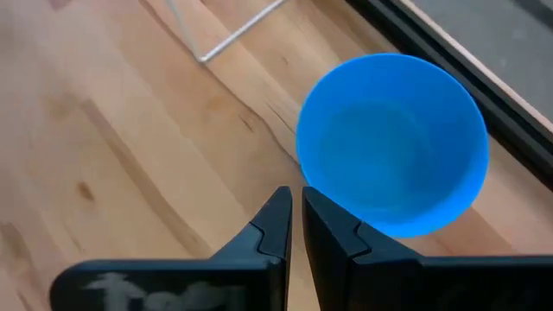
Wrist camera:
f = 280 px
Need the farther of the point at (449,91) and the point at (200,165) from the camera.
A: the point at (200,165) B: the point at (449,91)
A: the point at (200,165)
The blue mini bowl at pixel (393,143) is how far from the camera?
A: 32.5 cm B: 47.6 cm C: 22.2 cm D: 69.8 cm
C: 22.2 cm
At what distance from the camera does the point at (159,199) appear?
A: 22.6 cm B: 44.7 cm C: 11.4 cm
A: 22.6 cm
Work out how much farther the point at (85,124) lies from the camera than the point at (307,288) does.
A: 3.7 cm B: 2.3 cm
A: 3.7 cm
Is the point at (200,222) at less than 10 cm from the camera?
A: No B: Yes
A: No
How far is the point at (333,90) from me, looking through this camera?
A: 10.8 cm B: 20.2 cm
B: 20.2 cm
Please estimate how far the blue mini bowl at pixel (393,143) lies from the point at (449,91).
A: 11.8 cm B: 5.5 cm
B: 5.5 cm
